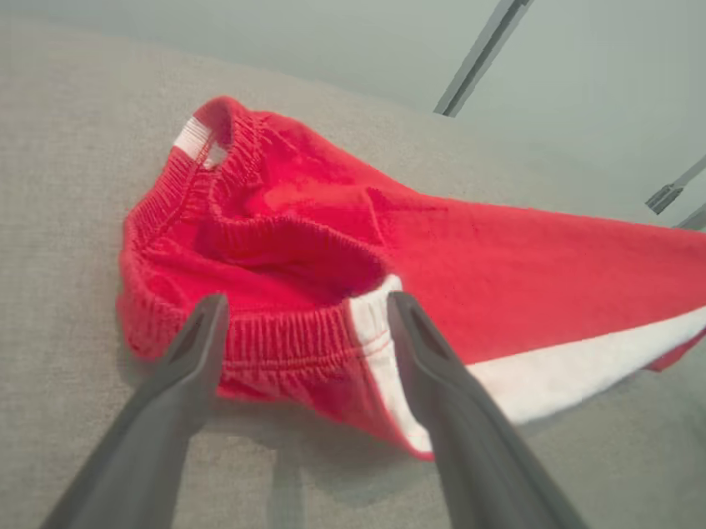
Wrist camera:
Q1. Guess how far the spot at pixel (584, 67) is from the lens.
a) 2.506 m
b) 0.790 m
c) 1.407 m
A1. b) 0.790 m

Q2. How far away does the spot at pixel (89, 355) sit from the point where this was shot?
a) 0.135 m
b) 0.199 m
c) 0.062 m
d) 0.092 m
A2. a) 0.135 m

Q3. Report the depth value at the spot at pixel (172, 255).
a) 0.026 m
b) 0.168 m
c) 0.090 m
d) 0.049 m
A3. b) 0.168 m

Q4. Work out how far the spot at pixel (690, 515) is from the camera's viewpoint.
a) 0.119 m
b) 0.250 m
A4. b) 0.250 m

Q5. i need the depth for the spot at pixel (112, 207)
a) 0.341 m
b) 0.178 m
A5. b) 0.178 m

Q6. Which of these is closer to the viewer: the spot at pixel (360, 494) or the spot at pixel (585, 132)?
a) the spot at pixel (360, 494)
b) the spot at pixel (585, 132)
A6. a) the spot at pixel (360, 494)

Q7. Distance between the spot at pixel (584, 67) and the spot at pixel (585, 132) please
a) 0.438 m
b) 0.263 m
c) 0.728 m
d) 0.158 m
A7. d) 0.158 m

